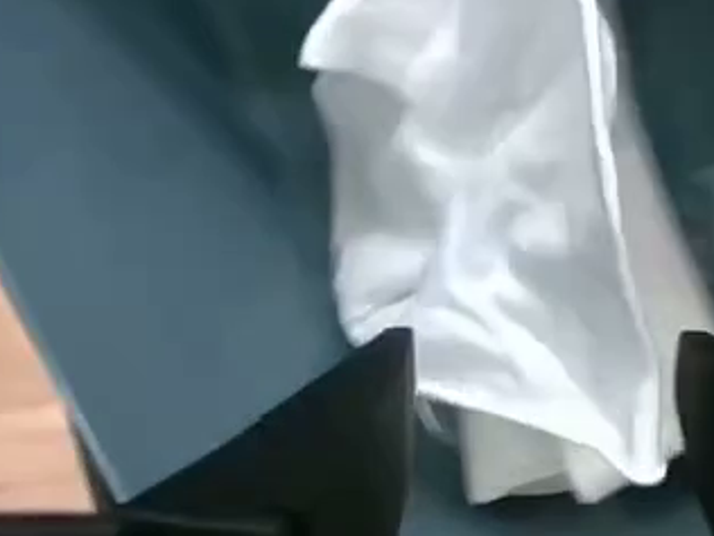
the spot at (514, 168) depth value	18.3 cm
lens-to-spot at (129, 111) distance	20.9 cm
the small white cloth seen at (484, 175) depth value	19.2 cm
estimated 3D distance, the small white cloth seen at (484, 175) to the spot at (129, 111)	9.8 cm
3D dist the spot at (335, 105) to the spot at (96, 177)	7.3 cm
farther one between the spot at (396, 360) and the spot at (215, 415)	the spot at (215, 415)
